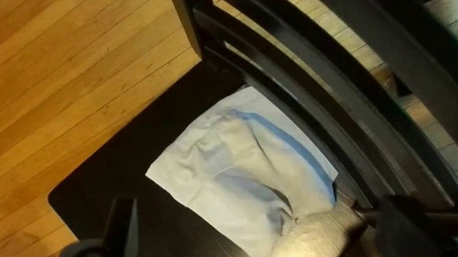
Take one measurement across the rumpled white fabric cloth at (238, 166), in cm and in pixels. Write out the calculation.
Actual size ≈ 22.8 cm
Edge pixels: (192, 123), (292, 218)
Size in pixels = sqrt((292 - 192)^2 + (218 - 123)^2) = 138 px
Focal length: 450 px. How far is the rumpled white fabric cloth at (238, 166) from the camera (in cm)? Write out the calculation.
Distance = focal length * actual size / size in pixels = 450 * 22.8 / 138 = 74.3 cm
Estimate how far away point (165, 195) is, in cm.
83.6
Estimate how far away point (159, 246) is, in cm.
84.3
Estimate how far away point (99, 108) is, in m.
1.375
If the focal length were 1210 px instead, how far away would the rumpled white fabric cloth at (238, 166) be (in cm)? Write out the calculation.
Distance = focal length * actual size / size in pixels = 1210 * 22.8 / 138 = 199.9 cm
